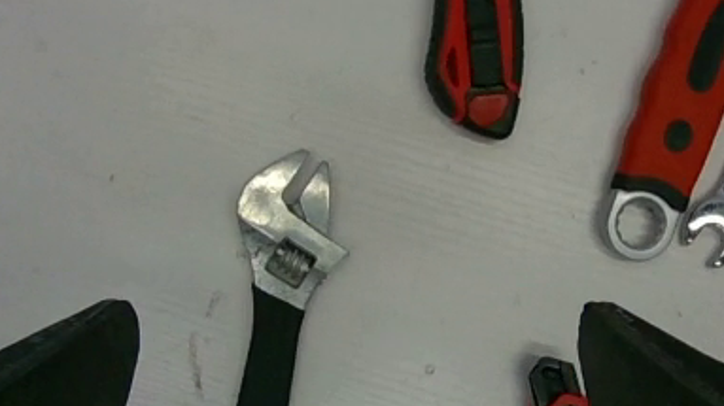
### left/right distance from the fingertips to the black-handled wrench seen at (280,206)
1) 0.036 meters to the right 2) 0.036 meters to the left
2) 0.036 meters to the left

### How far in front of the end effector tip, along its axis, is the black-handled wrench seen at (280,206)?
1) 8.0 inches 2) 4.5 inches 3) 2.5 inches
2) 4.5 inches

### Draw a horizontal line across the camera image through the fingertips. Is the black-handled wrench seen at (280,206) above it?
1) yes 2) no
1) yes

